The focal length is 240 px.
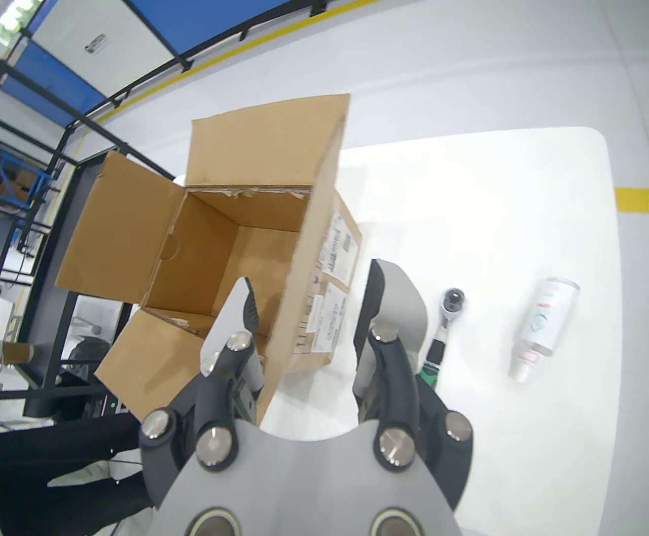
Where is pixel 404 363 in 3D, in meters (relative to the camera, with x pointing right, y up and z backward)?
(0.029, -0.030, -0.077)

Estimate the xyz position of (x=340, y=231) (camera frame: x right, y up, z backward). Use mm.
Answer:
(38, 52, -349)

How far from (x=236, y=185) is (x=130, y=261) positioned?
0.213 m

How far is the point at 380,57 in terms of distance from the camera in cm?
140.9

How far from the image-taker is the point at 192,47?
2.198 meters

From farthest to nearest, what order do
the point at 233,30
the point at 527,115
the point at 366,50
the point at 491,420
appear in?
1. the point at 233,30
2. the point at 366,50
3. the point at 527,115
4. the point at 491,420

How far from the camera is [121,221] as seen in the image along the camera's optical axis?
0.382m

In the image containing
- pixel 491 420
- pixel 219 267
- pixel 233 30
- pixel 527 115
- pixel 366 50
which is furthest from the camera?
pixel 233 30

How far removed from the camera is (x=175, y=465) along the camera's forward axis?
0.062 meters

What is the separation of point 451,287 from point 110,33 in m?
3.508

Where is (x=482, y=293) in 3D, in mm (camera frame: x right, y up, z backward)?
(247, -36, -347)

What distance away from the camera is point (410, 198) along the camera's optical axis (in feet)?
1.391

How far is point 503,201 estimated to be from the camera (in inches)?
14.29

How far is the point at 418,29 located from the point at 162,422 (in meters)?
2.102

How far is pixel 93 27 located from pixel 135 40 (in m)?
0.382

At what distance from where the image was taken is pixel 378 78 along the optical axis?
1.370 m

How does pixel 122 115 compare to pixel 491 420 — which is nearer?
pixel 491 420

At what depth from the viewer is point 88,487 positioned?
24.95 inches

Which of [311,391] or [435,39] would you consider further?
[435,39]

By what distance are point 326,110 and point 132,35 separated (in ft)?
10.332

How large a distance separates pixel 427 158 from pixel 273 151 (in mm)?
277

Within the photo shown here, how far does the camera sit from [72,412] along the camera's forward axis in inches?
44.42

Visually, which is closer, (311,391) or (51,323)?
(311,391)
